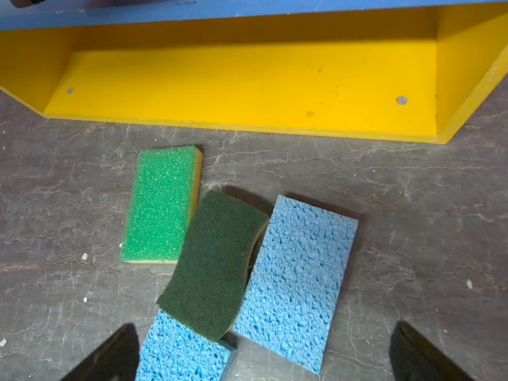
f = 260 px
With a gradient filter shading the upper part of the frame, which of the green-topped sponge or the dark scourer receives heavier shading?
The green-topped sponge.
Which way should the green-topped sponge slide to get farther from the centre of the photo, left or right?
Left.
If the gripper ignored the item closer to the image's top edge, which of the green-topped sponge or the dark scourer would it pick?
The dark scourer.
